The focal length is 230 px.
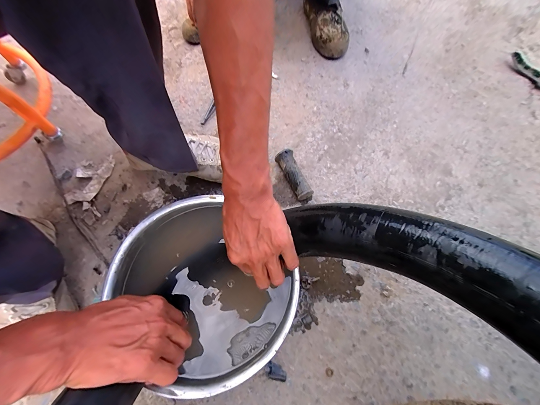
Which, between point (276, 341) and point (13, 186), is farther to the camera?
point (13, 186)

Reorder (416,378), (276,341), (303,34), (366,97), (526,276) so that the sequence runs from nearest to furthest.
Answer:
(526,276)
(276,341)
(416,378)
(366,97)
(303,34)

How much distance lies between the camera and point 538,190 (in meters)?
0.534

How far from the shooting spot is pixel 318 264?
17.87 inches

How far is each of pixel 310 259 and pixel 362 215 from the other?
0.223 meters

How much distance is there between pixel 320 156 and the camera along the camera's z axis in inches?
21.35

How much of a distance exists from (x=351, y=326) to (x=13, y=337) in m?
0.436

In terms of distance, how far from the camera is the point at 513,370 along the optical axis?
0.394 metres

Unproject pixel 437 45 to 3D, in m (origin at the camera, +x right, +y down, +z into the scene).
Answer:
(0.520, -0.487, 0.714)

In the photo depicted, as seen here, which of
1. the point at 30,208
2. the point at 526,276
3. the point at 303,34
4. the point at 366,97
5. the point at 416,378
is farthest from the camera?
the point at 303,34

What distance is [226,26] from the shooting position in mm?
213

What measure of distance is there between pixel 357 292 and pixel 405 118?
46.0 centimetres

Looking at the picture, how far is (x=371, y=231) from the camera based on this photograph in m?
0.242

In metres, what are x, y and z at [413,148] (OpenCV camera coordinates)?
(0.350, -0.132, 0.563)

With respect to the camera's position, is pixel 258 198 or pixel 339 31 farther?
pixel 339 31

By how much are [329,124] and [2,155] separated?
66.8 centimetres

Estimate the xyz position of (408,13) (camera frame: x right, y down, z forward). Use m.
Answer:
(0.448, -0.611, 0.746)

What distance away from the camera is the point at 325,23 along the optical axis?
632 mm

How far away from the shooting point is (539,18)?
837mm

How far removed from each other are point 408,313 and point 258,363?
0.288 metres

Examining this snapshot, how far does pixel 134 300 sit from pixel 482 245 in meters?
0.360

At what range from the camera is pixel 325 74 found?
0.637 metres

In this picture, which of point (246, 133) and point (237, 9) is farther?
point (246, 133)
